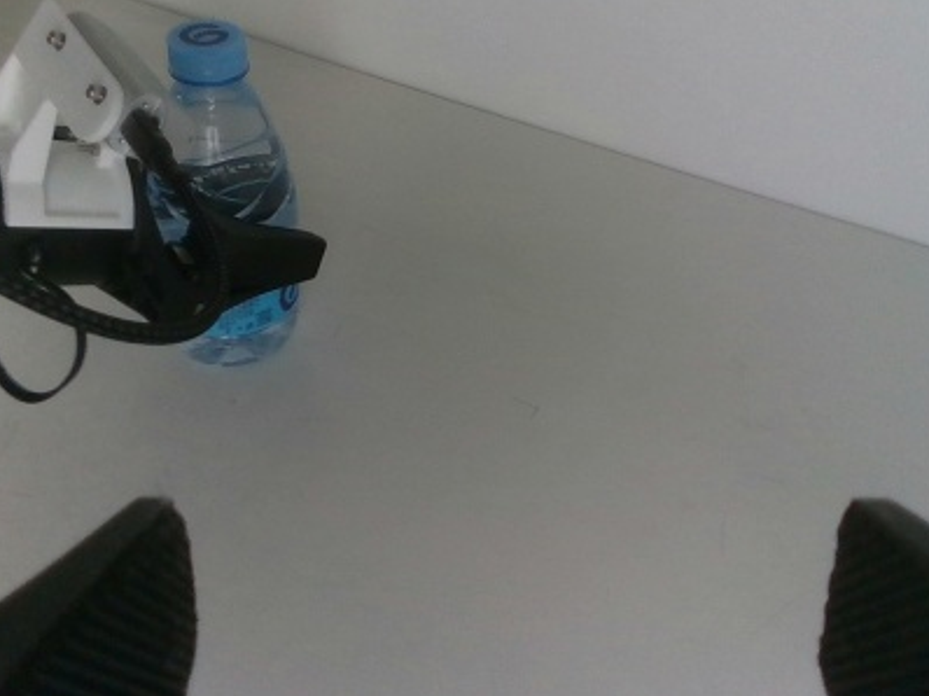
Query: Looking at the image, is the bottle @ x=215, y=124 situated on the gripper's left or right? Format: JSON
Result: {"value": "left"}
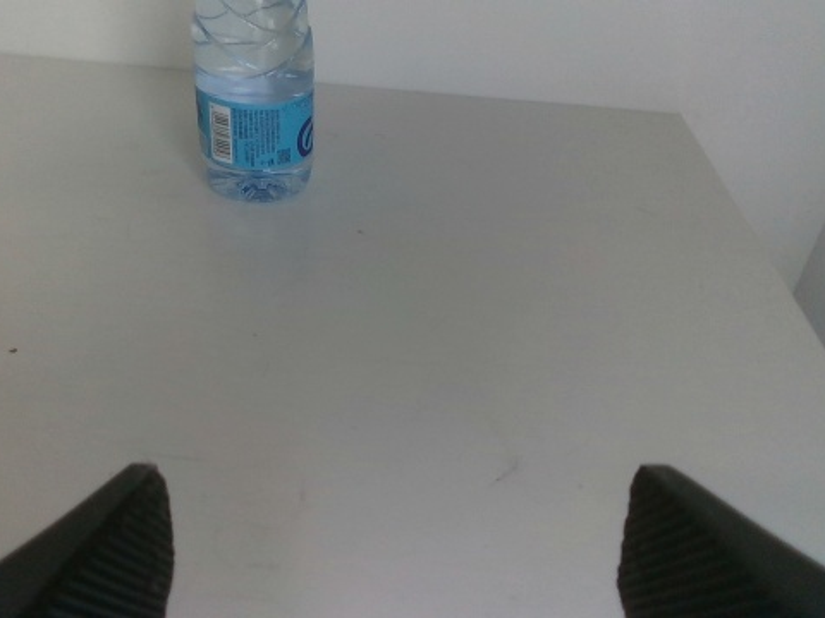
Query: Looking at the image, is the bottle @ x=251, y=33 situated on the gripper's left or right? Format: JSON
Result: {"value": "left"}
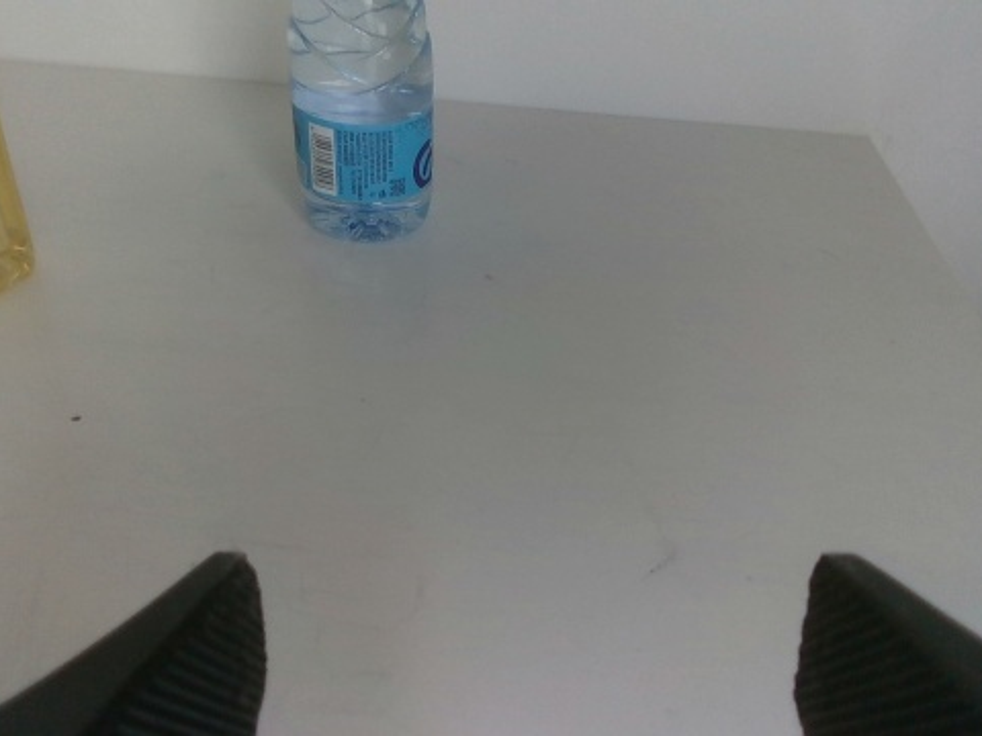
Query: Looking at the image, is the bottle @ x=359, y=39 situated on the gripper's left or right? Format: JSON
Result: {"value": "left"}
